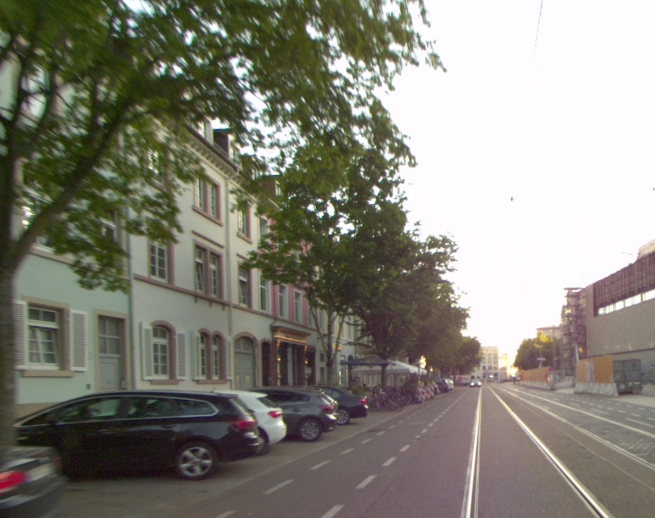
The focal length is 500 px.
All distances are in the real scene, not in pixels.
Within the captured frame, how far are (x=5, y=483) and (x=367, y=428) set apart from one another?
1380 cm

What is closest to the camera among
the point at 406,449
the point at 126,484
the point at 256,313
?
the point at 126,484

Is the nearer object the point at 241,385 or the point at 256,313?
the point at 241,385

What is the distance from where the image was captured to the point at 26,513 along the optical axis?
5.08 metres

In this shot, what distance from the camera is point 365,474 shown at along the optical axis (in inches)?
346

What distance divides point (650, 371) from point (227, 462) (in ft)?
183

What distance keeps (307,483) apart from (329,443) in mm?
5352

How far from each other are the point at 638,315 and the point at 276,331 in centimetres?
6381

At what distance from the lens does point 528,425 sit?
48.4 feet

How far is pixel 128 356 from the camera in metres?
17.3

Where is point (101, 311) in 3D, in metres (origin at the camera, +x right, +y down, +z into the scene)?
(-5.98, 1.69, 16.62)

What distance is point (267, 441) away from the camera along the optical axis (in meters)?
11.2

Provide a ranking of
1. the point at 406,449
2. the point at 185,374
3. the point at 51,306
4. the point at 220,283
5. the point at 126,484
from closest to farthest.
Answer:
1. the point at 126,484
2. the point at 406,449
3. the point at 51,306
4. the point at 185,374
5. the point at 220,283

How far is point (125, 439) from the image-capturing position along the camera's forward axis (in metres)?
8.77

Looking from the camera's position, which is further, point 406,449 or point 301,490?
point 406,449

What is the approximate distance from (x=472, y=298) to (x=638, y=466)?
38021 mm

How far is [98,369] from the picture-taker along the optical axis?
1629 cm

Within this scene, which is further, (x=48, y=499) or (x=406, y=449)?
(x=406, y=449)

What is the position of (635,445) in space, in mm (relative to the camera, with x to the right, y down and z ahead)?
(6936, 4074, 9587)

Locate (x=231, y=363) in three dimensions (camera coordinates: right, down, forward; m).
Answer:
(-3.83, 4.47, 22.84)

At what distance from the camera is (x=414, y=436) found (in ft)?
47.0

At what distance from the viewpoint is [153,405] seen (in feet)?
30.2

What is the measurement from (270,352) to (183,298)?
7576 millimetres
